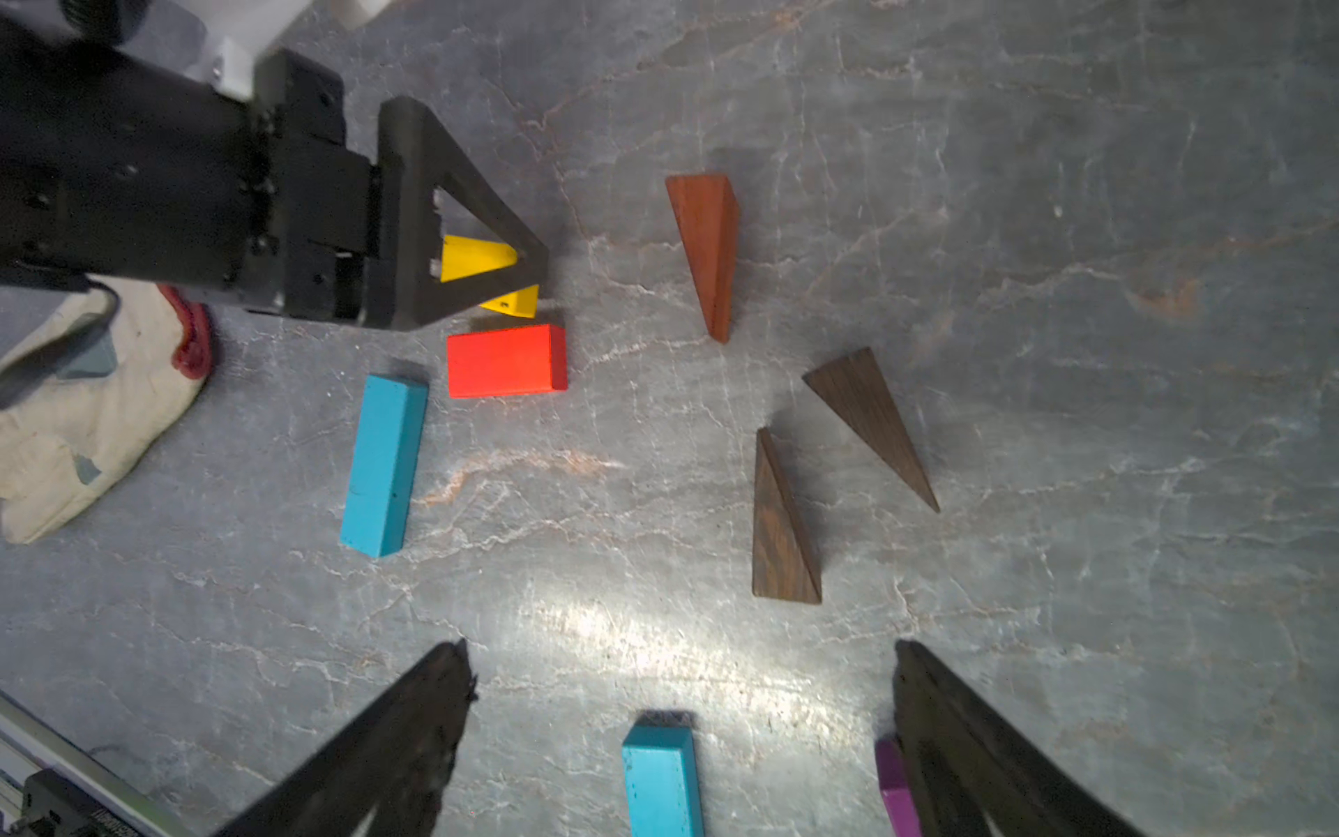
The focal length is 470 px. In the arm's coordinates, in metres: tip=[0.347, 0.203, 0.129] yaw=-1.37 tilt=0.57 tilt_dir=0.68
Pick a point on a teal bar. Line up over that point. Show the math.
Teal bar: at (392, 399)
Spot straight below the gripper: (750, 540)
Offset right in the image ≈ -0.188 m
Offset up in the image ≈ 0.061 m
Image right, in the arm's axes = (cos(yaw), sin(yaw)) = (cos(-1.37), sin(-1.37)) = (0.199, -0.980)
Image up, in the arm's axes = (-sin(yaw), cos(yaw)) = (0.980, 0.199)
Move = offset right × image right + offset up × image up = -0.188 × (0.199, -0.980) + 0.061 × (0.980, 0.199) = (0.022, 0.196) m
New position = tip + move = (0.347, 0.203) + (0.022, 0.196) = (0.369, 0.399) m
Distance to move = √(0.022² + 0.196²) = 0.197 m
Lined up already (within 0.02 m)? 0.197 ≥ 0.02, so no
